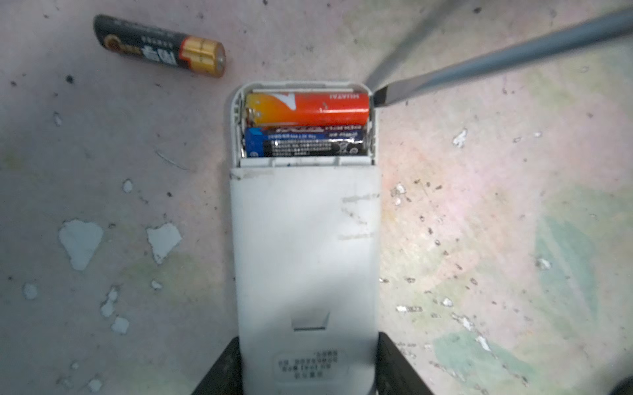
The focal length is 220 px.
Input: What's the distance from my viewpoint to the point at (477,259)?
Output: The depth is 3.7 in.
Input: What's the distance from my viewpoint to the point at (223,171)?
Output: The depth is 3.6 in.
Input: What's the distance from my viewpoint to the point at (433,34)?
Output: The depth is 3.3 in.
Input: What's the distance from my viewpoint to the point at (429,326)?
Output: The depth is 3.8 in.
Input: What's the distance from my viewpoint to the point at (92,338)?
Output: The depth is 3.9 in.
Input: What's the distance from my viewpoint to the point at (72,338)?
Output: The depth is 3.9 in.
